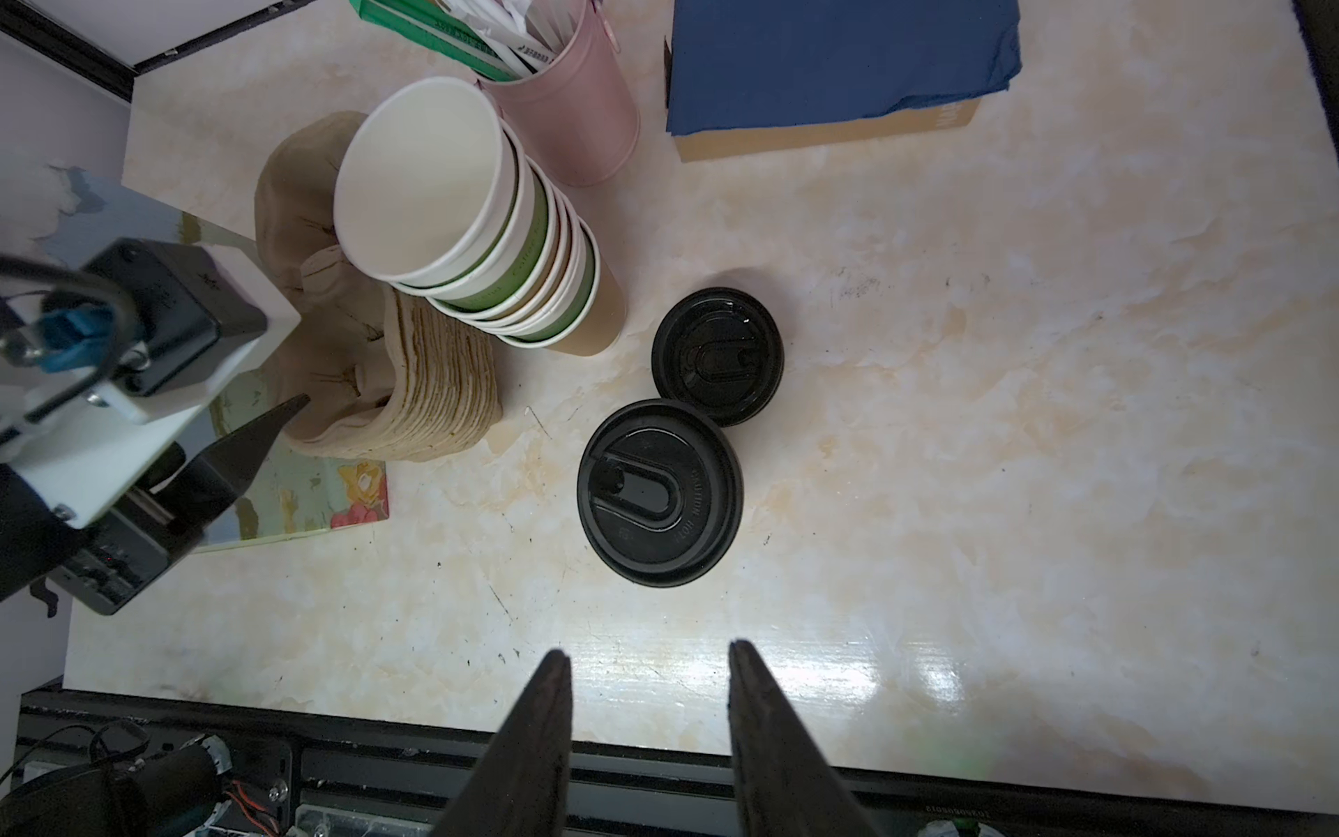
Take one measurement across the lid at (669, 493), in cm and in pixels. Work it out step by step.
True span ≈ 8.3 cm
Opposite edges: (577, 493), (742, 493)
Apparent span = 742 - 577 = 165 px
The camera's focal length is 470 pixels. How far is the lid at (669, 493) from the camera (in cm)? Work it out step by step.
Depth = focal length * true span / apparent span = 470 * 8.3 / 165 = 23.6 cm
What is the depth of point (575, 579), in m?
0.367
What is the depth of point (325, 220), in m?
0.337
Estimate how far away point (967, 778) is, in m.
0.284
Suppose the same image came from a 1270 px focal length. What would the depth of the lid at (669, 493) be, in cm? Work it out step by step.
Depth = focal length * true span / apparent span = 1270 * 8.3 / 165 = 63.9 cm
